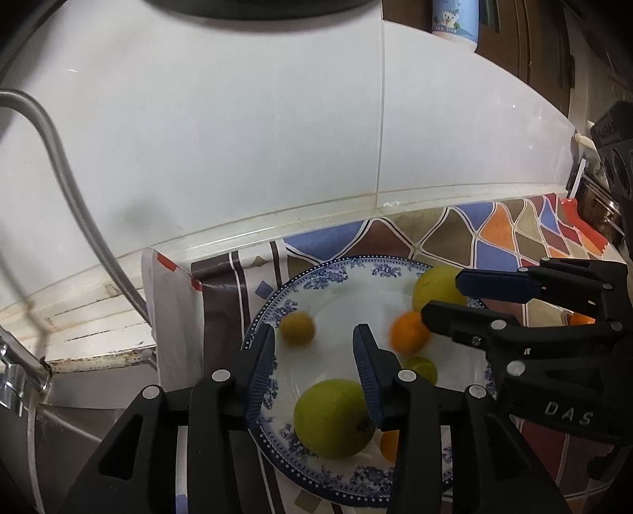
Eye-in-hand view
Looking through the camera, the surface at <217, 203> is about 0.20 m away.
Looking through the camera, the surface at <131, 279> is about 0.20 m away.
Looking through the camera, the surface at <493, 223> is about 0.28 m away.
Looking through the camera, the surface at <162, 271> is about 0.16 m away.
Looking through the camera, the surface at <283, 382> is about 0.16 m away.
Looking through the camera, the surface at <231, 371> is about 0.08 m away.
